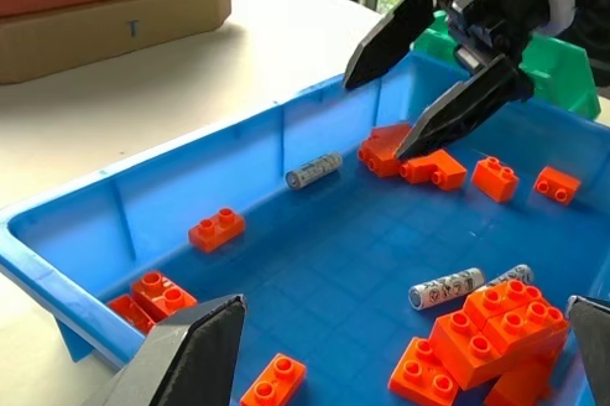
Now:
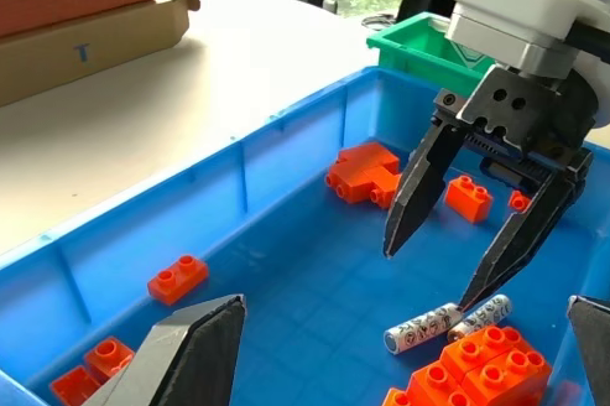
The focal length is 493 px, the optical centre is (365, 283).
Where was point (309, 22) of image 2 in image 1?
[346, 15]
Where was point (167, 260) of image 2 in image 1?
[209, 211]
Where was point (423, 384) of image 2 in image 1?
[447, 328]
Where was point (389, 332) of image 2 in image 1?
[414, 288]
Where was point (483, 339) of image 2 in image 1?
[505, 290]
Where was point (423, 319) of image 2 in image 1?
[447, 280]
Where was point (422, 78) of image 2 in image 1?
[455, 64]
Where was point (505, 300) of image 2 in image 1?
[527, 269]
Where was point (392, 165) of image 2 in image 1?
hidden
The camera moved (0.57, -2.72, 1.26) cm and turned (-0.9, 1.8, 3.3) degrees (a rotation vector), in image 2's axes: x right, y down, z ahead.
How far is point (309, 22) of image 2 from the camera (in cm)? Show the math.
Same point in image 1: (346, 15)
Lens distortion: small
Without the rotation = (346, 15) rotated by (0.9, -1.8, -3.3) degrees = (314, 6)
Shift in y = 6 - 22 = -16 px
Pixels from centre = 6 - 283 = -277 px
Depth = (focal length * move down - pixels from centre * move ahead) / shift = (493 * (-2.72) - (-277) * 1.26) / (-16) = (-1340.96 - (-349.02)) / (-16) = -991.94 / (-16) = 62.0 cm
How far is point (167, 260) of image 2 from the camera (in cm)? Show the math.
Same point in image 1: (209, 211)
Lens distortion: small
Without the rotation = (209, 211) rotated by (0.9, -1.8, -3.3) degrees = (187, 212)
Shift in y = 212 - 260 = -48 px
Pixels from centre = 212 - 283 = -71 px
Depth = (focal length * move down - pixels from centre * move ahead) / shift = (493 * (-2.72) - (-71) * 1.26) / (-48) = (-1340.96 - (-89.46)) / (-48) = -1251.5 / (-48) = 26.1 cm
